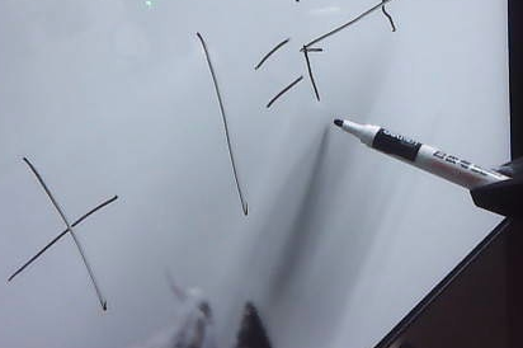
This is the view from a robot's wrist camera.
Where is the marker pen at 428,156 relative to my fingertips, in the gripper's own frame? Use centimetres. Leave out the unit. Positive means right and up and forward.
(9.4, -11.6, 21.4)
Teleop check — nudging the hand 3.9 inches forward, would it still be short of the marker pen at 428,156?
yes
